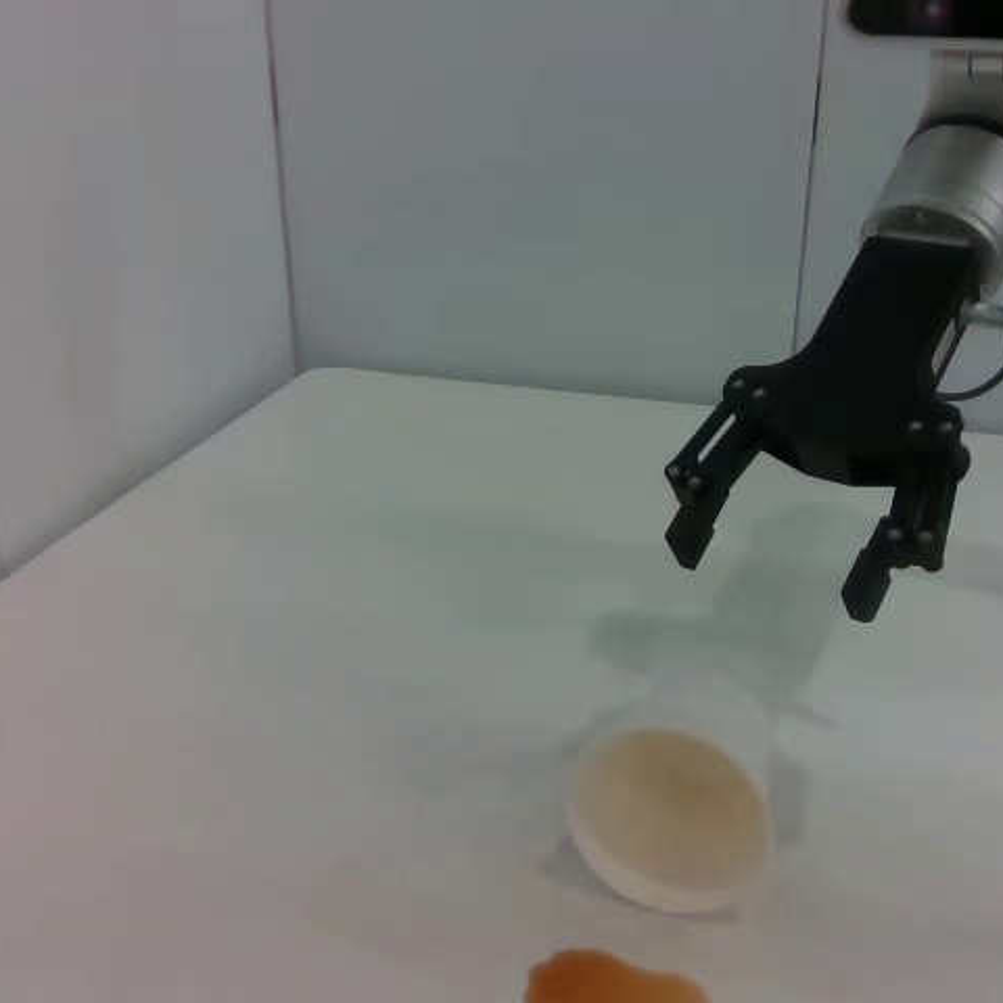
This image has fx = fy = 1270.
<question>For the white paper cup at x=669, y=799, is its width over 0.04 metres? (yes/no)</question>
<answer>Yes.</answer>
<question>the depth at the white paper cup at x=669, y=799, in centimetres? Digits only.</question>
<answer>50.4</answer>
